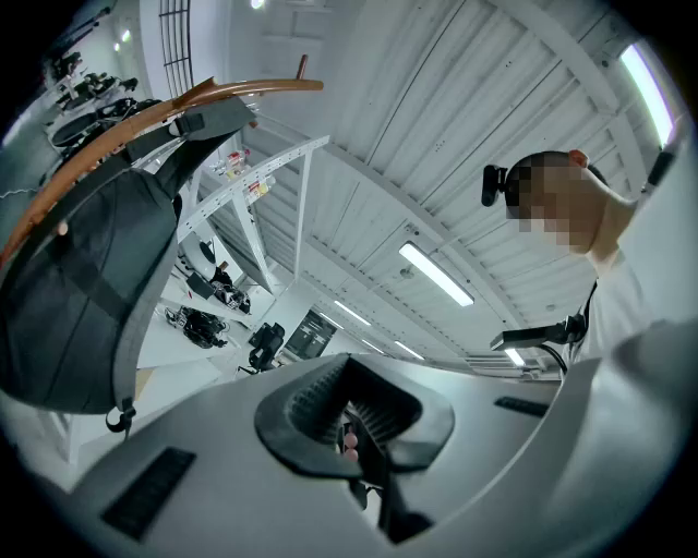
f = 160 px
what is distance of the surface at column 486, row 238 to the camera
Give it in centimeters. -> Approx. 145.3 centimeters
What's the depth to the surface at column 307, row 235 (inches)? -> Approx. 127.4 inches
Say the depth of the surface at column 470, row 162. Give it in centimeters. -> Approx. 104.3 centimeters
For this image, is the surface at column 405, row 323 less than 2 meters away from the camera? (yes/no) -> No
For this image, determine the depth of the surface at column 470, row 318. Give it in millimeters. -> Approx. 2628 millimeters
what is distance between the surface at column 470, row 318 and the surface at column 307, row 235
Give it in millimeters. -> Approx. 3583 millimeters
